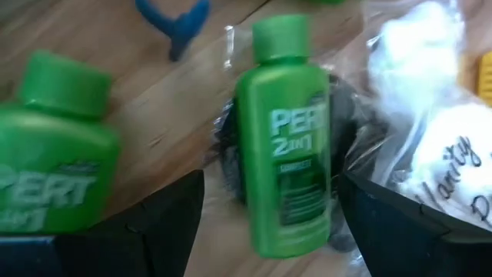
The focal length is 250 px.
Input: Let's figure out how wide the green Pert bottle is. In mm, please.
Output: 38 mm.
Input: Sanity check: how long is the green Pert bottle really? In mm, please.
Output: 97 mm.
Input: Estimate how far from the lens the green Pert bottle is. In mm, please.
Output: 96 mm.
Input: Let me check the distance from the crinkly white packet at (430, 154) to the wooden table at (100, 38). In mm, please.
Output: 158 mm.
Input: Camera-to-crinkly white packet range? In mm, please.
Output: 126 mm.
